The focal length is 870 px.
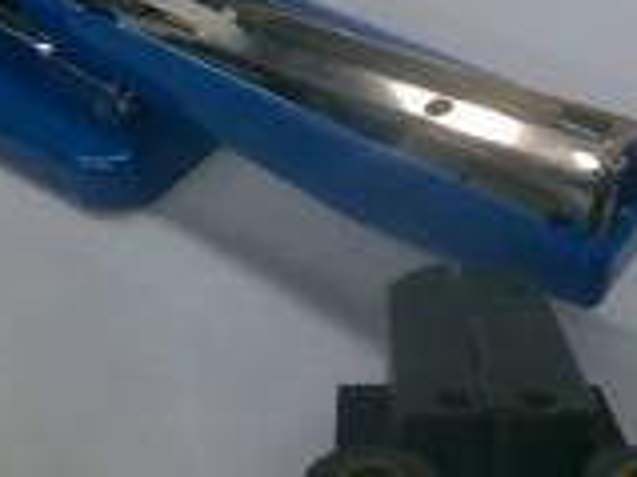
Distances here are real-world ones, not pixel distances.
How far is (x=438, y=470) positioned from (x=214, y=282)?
0.083 metres

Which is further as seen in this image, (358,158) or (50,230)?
(50,230)

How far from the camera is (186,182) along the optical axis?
6.53 inches

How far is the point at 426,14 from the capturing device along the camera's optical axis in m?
0.198

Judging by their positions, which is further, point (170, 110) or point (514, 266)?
point (170, 110)

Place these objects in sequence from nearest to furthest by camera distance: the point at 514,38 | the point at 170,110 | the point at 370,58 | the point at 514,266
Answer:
the point at 514,266
the point at 370,58
the point at 170,110
the point at 514,38

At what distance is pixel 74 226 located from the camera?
0.526 feet

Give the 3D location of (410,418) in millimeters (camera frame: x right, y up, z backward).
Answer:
(8, -16, -74)

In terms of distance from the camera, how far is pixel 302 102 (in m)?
0.132

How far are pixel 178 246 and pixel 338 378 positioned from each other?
40 millimetres

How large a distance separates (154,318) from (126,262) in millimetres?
14

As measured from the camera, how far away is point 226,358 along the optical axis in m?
0.140

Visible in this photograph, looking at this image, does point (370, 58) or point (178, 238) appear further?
point (178, 238)

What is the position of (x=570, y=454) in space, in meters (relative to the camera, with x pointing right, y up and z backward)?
(0.022, -0.019, -0.073)

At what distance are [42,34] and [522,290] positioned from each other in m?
0.104

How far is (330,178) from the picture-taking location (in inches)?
5.14

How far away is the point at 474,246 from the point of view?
4.41 inches

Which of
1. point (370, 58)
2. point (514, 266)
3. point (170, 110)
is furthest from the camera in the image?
point (170, 110)

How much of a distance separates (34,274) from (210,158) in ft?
0.128

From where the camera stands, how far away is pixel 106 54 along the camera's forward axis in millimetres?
152

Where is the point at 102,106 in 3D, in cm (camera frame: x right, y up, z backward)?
(-3.8, 2.3, -15.9)

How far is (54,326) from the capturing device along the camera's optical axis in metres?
0.146
